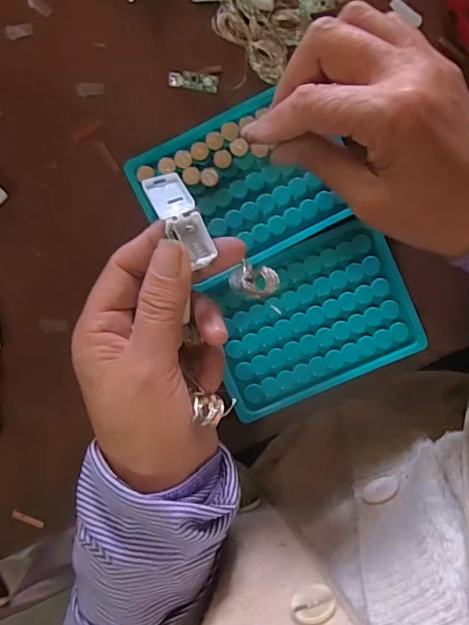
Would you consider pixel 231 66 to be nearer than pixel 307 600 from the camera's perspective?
No

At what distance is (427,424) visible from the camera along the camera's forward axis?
352 mm

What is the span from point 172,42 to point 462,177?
0.709ft

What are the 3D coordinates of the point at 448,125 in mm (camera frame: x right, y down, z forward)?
(95, -82, 204)

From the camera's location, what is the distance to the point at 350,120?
0.210 metres

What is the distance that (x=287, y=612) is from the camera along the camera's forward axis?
9.02 inches

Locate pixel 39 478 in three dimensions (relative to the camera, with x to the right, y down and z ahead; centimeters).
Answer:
(-13.4, 11.5, 33.3)

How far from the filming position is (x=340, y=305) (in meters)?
0.307

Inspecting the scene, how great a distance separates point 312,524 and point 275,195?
22.3cm

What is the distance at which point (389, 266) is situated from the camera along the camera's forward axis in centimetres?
30.4

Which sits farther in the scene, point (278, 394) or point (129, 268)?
point (278, 394)

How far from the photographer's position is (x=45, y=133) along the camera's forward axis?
0.326 metres

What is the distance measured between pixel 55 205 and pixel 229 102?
134 millimetres

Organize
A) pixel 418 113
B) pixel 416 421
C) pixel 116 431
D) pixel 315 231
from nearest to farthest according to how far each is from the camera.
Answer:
pixel 418 113 < pixel 116 431 < pixel 315 231 < pixel 416 421

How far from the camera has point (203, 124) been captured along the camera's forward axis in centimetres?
31.4

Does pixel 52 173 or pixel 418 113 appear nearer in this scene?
pixel 418 113

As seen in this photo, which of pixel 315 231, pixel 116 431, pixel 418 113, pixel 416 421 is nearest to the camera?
pixel 418 113

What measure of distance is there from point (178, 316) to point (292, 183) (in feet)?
0.440

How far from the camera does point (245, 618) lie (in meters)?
0.231

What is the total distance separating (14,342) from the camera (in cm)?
33.2

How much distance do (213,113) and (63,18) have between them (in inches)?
4.78

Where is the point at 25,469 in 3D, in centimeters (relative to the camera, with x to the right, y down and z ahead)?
(-14.2, 10.8, 33.0)

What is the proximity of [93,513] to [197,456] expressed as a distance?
0.055 m
